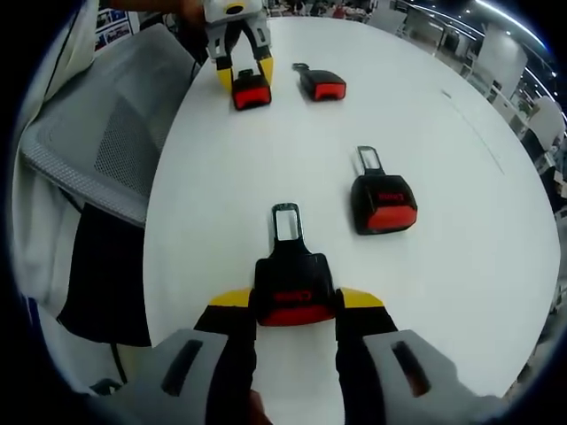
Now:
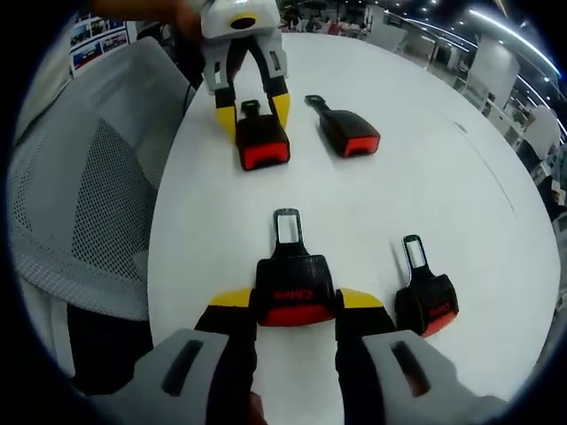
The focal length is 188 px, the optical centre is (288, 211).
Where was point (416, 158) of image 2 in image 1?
[389, 108]
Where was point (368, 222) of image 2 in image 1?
[331, 142]
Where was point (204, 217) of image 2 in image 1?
[202, 143]
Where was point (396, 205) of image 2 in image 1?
[360, 134]
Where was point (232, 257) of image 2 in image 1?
[220, 164]
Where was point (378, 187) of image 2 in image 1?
[345, 121]
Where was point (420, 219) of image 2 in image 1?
[384, 146]
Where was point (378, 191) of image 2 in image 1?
[344, 124]
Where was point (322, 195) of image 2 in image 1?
[294, 125]
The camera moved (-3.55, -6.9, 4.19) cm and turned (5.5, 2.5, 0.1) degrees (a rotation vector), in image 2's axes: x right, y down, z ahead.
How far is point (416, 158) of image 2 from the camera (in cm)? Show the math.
Same point in image 1: (389, 108)
Lens distortion: too large to triangulate
Depth: about 22.4 cm
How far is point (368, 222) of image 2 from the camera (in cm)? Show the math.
Same point in image 1: (331, 142)
Lens distortion: too large to triangulate
Depth: about 16.5 cm
